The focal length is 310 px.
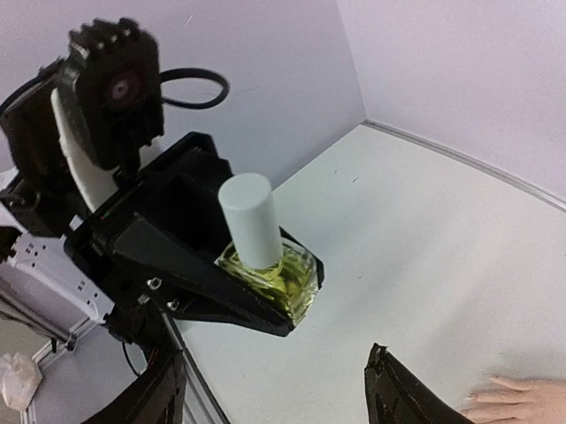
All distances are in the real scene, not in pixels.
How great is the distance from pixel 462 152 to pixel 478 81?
0.197m

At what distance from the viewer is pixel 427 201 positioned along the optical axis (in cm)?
57.4

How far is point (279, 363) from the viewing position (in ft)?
1.502

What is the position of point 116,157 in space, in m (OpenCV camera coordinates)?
(-0.061, -0.021, 0.104)

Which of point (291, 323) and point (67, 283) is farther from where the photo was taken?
point (67, 283)

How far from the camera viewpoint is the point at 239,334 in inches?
20.51

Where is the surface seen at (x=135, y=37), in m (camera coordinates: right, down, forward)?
(-0.046, -0.058, 0.081)

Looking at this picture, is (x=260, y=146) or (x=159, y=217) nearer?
(x=159, y=217)

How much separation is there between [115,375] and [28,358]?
0.353 m

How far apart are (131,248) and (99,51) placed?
0.254 feet

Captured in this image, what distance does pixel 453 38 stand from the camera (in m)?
0.468

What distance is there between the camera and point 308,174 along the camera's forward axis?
765 millimetres

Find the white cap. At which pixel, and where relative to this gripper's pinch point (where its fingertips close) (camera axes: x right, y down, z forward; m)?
[250,216], offset (-0.010, -0.050, -0.008)

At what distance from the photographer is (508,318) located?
1.177ft

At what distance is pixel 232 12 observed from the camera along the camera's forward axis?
0.532 m

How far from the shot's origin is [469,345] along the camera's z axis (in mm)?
362

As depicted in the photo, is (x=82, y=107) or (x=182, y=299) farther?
(x=182, y=299)

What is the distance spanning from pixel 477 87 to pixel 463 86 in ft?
0.111

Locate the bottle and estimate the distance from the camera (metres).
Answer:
(276,276), 0.105 metres
